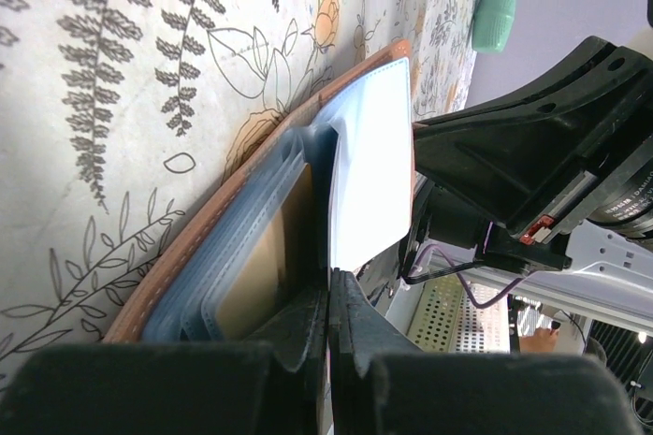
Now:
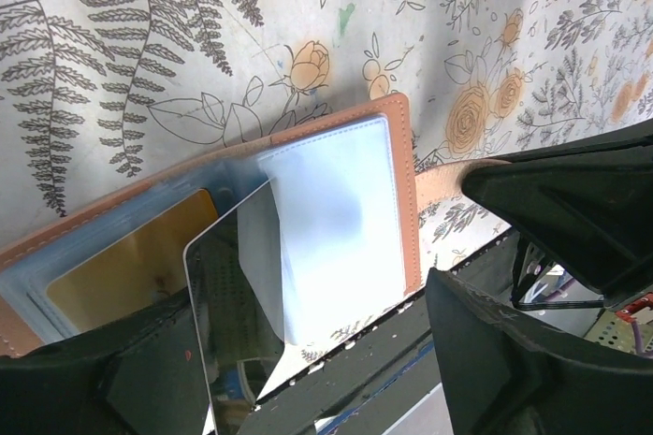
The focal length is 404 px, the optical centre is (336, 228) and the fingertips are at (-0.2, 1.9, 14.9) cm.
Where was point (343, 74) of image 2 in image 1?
[344, 36]
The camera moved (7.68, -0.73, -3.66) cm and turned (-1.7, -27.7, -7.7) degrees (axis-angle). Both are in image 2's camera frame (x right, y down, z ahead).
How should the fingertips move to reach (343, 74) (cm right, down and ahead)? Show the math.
Match in image 1: (344, 36)
Lens distortion: small
Corrected for the turn = (344, 36) rotated by (1.7, 27.7, 7.7) degrees = (594, 6)
Disparity in x = 594 − 343 = 251 px
Pixels from centre = 594 − 336 = 258 px
Depth = (focal length × move right − pixels from centre × move ahead) / disparity = (404 × 7.68 − 258 × (-3.66)) / 251 = (3102.72 − (-944.28)) / 251 = 4047 / 251 = 16.1 cm
Right of the camera = (x − centre x) × depth / focal length = (343 − 336) × 16.1 / 404 = 0.3 cm
Down from the camera = (y − centre y) × depth / focal length = (74 − 228) × 16.1 / 404 = -6.1 cm
From the fingertips = (right, down, depth) − fingertips = (0.3, -6.1, 16.1) − (-0.2, 1.9, 14.9) = (0.5, -8.0, 1.2) cm
If I closed now, would that point be between the fingertips? no
